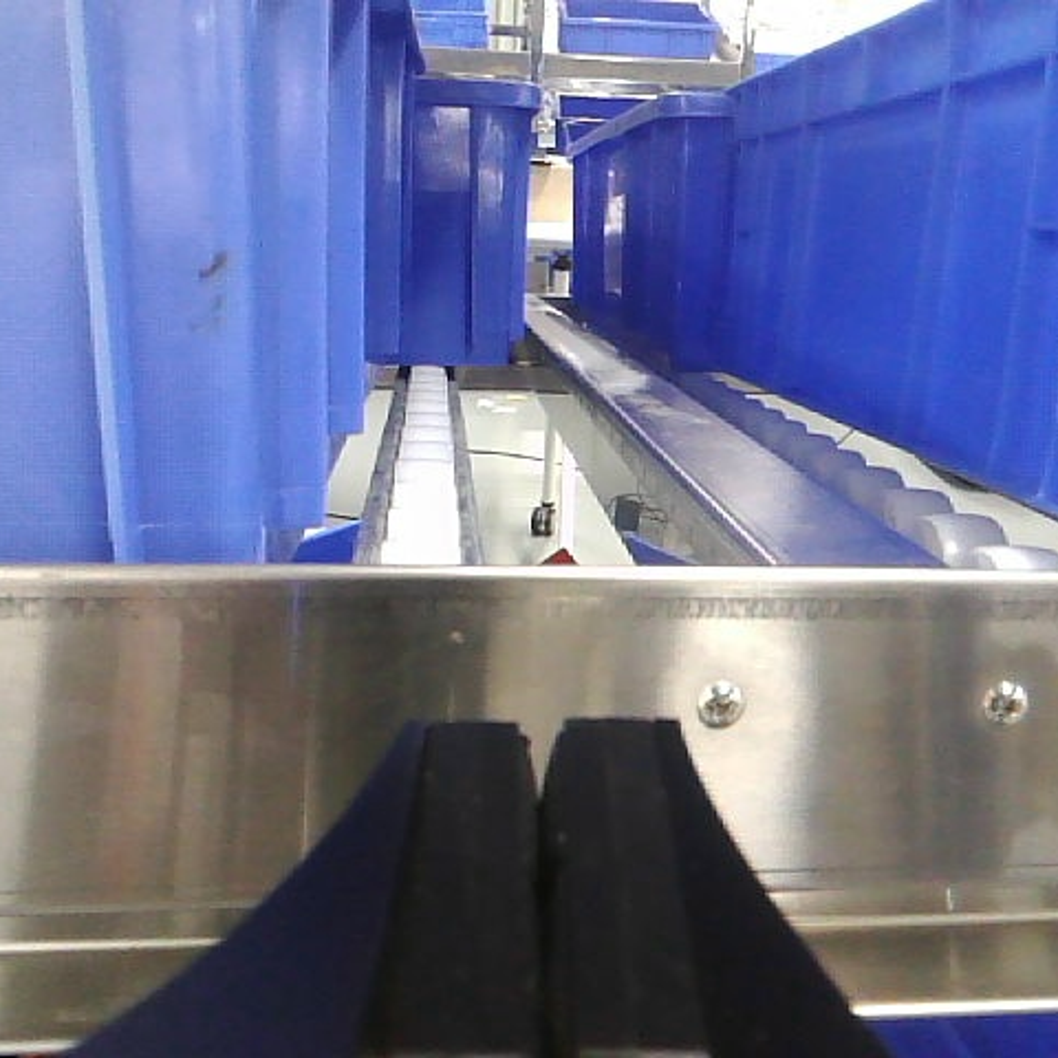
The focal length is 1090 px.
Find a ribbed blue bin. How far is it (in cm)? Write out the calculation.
Pixel: (472, 131)
Edge pixels: (463, 363), (478, 79)
Apparent span = sqrt((478 - 463)^2 + (363 - 79)^2) = 284 px
True span: about 18.6 cm
Distance from the camera = focal length * true span / apparent span = 1090 * 18.6 / 284 = 71.4 cm
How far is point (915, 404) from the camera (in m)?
0.396
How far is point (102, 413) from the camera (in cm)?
21.5
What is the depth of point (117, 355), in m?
0.211
